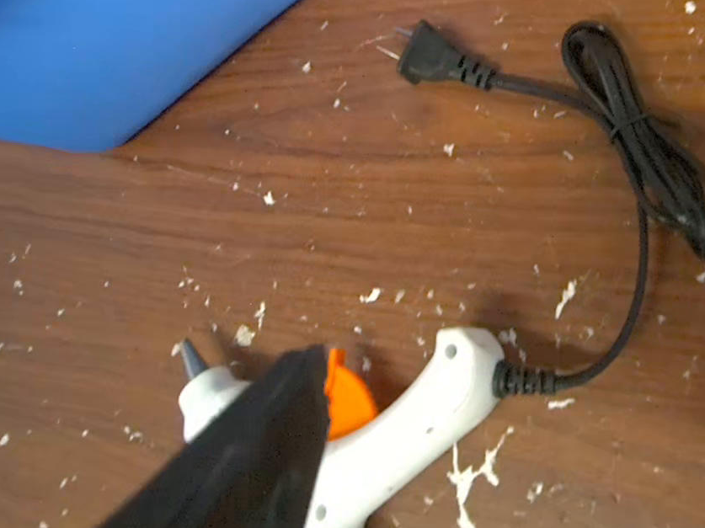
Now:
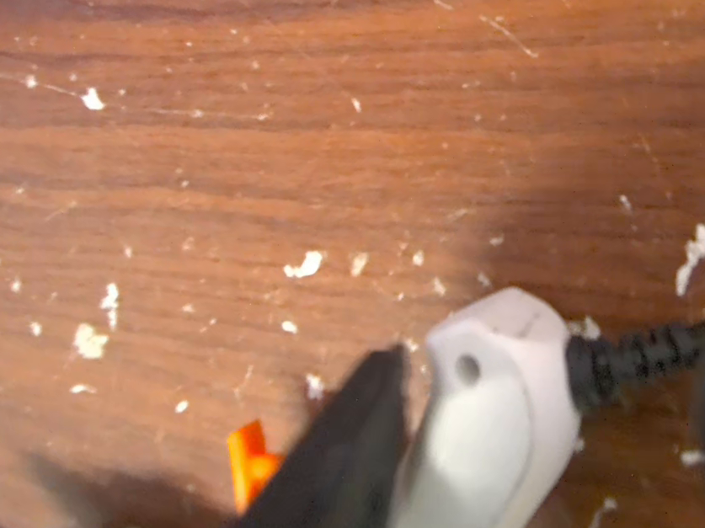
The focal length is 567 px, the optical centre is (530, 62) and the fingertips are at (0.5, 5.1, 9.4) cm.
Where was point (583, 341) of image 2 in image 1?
[506, 356]
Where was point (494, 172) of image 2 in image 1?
[474, 249]
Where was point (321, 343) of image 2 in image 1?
[373, 339]
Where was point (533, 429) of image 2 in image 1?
[473, 388]
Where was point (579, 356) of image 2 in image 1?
[501, 372]
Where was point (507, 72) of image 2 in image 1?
[487, 198]
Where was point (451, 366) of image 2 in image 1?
[443, 348]
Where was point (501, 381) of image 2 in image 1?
[465, 359]
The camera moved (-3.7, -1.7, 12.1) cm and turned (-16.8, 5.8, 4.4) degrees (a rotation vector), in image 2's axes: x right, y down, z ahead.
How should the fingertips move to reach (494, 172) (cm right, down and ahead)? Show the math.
In image 1: (474, 249)
Lens distortion: small, but non-square pixels can throw off triangulation
Depth by eye ~ 12.1 cm
Right of the camera ~ -0.8 cm
Down from the camera ~ 2.2 cm
Offset = (right, down, depth) - fingertips = (-0.8, 2.2, 12.1) - (0.5, 5.1, 9.4) = (-1.3, -2.9, 2.7) cm
Is that point where the fingertips would close? no
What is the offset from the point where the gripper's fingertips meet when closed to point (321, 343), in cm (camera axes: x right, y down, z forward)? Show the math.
In image 1: (373, 339)
Lens distortion: small
With the camera's turn undone = (373, 339) rotated by (16.8, -5.8, -4.4) degrees = (342, 172)
Shift in y = 172 - 343 = -171 px
Pixels from centre = 172 - 62 = 110 px
Depth = (focal length * move down - pixels from centre * move ahead) / shift = (567 * (-1.7) - 110 * 12.1) / (-171) = (-963.9 - 1331) / (-171) = -2294.9 / (-171) = 13.4 cm
Right of the camera ~ -5.0 cm
Down from the camera ~ 6.2 cm
Offset = (right, down, depth) - fingertips = (-5.0, 6.2, 13.4) - (0.5, 5.1, 9.4) = (-5.5, 1.1, 4.0) cm
Is that point where the fingertips would close? no
